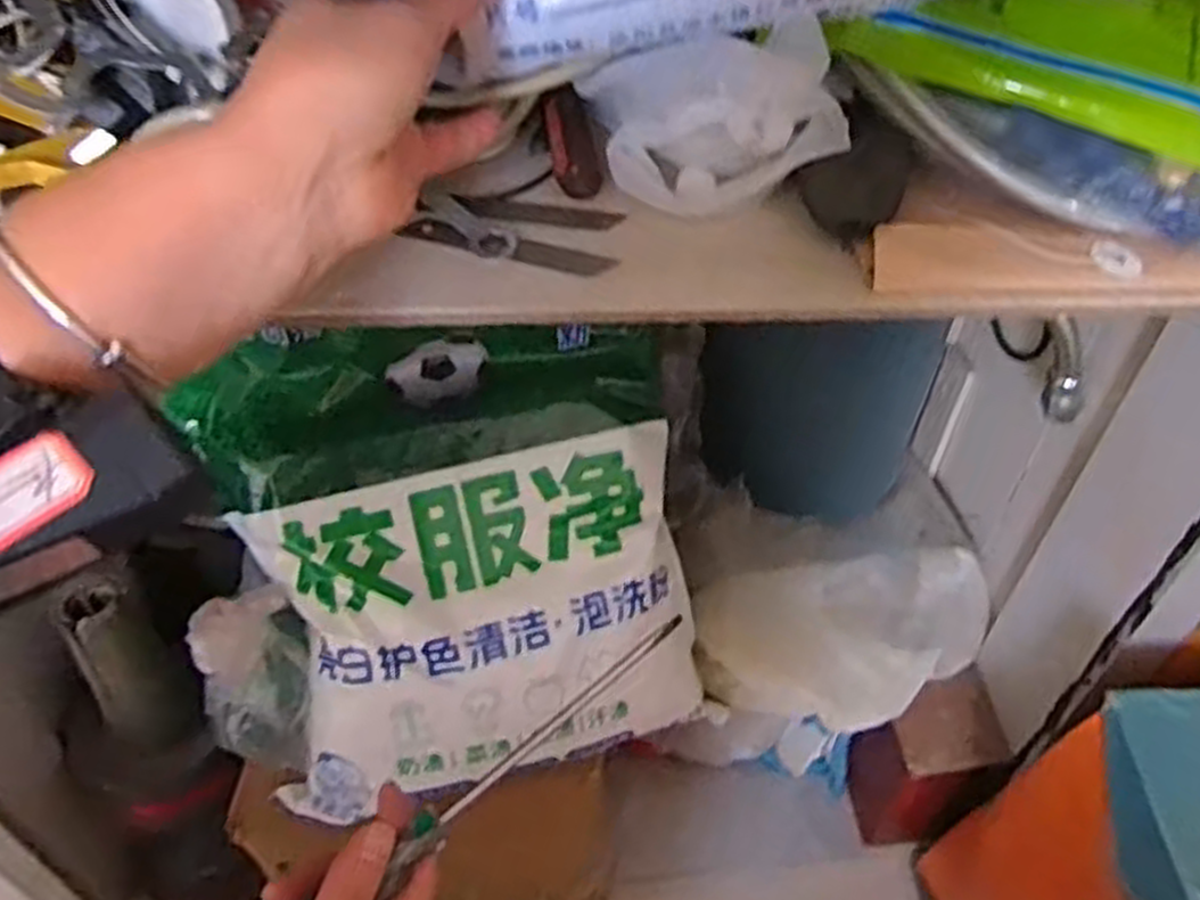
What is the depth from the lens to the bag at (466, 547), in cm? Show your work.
Edges: (171, 421), (668, 421)
Real span parallel to the image plane ~ 36.8 cm
Span in the image = 668 - 171 = 497 px
Focal length ~ 900 px
Distance from the camera = focal length * real span / span in the image = 900 * 36.8 / 497 = 66.6 cm
